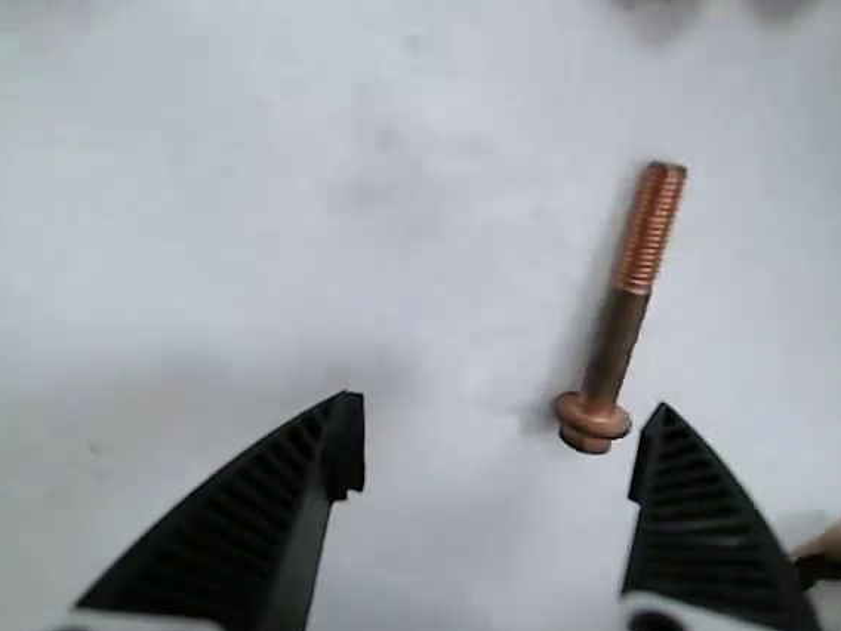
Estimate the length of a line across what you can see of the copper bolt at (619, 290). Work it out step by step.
Physical size ≈ 7.8 cm
Opposite edges: (583, 452), (649, 163)
Size in pixels = √((649 - 583)² + (452 - 163)²) = 296 px
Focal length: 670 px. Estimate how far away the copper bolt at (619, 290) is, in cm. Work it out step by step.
Distance = focal length · physical size / size in pixels = 670 · 7.8 / 296 = 17.7 cm
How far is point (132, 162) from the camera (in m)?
0.14
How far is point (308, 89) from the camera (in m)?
0.14
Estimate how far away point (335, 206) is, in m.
0.15
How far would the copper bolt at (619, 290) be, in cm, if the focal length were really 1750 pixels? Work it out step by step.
Distance = focal length · physical size / size in pixels = 1750 · 7.8 / 296 = 46.1 cm
